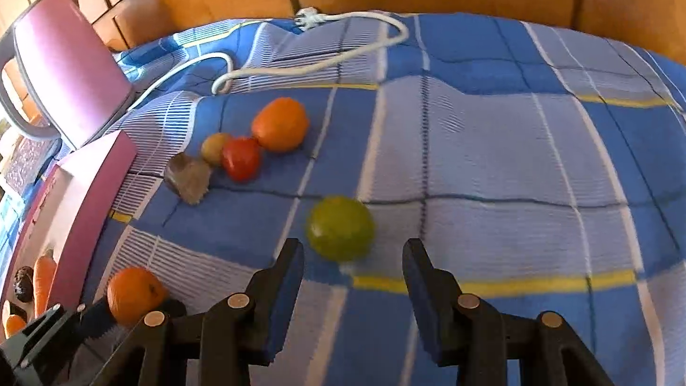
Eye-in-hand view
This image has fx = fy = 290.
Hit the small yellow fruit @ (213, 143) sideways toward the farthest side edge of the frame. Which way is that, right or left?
right
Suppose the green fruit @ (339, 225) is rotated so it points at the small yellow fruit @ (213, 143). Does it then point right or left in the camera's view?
left
